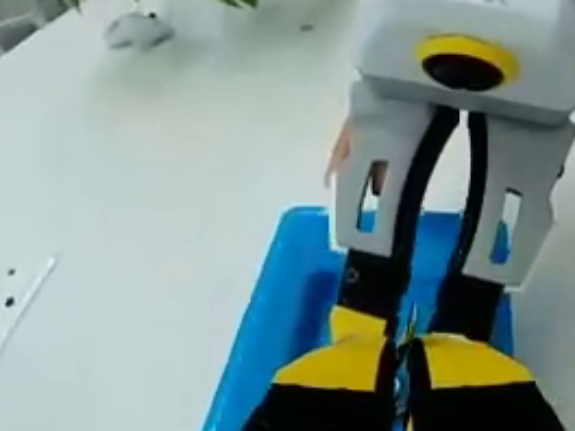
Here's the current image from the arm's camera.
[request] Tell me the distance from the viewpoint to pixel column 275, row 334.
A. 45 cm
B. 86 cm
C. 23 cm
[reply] C
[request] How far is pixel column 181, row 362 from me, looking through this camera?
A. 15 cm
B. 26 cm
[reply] B
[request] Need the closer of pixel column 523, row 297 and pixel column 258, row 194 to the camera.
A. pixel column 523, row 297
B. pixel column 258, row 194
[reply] A
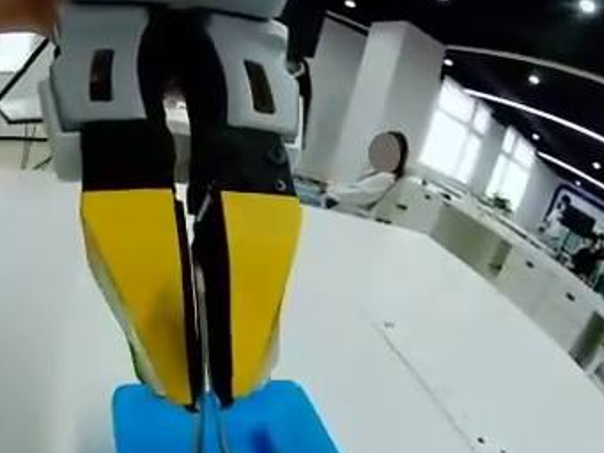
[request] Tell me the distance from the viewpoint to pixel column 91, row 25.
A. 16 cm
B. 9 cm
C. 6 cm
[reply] B
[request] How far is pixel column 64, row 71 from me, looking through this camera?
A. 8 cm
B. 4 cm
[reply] A
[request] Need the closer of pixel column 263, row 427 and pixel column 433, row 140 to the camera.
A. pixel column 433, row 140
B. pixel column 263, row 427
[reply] B
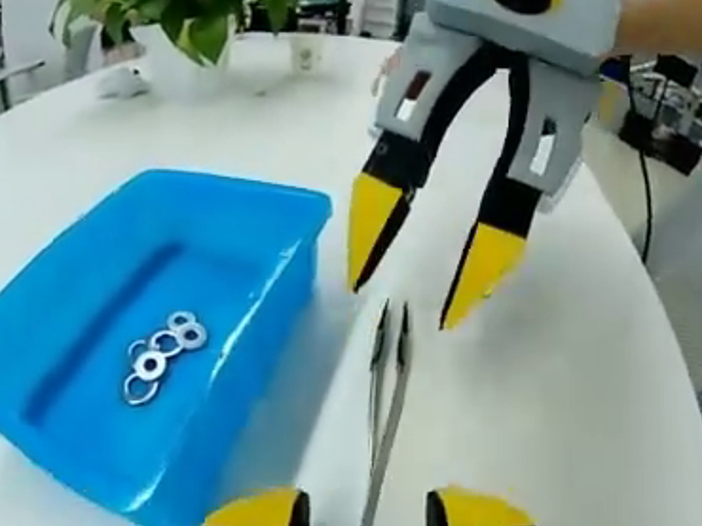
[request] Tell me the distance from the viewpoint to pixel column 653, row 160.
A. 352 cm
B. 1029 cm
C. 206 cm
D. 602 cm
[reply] A
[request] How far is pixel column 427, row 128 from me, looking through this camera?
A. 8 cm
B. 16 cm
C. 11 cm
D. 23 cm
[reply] B
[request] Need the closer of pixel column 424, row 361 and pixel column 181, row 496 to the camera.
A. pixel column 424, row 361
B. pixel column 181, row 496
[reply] B
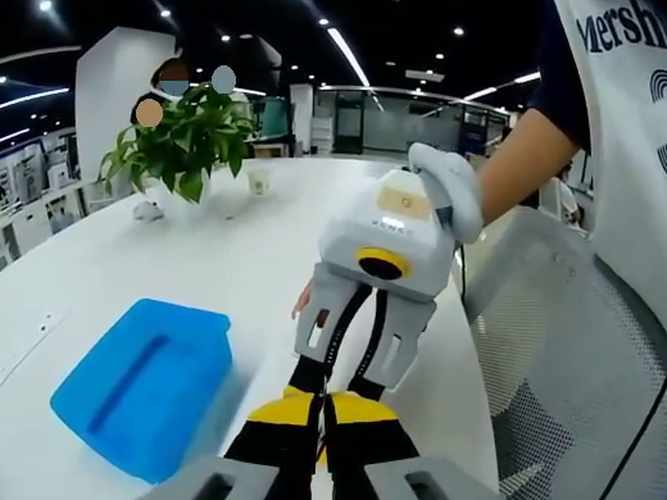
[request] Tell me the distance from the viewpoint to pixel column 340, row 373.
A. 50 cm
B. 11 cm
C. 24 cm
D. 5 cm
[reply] C
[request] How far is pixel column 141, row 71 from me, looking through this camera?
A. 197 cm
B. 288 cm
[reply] A
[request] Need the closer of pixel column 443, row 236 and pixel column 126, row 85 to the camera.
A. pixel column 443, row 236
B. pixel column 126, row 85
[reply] A
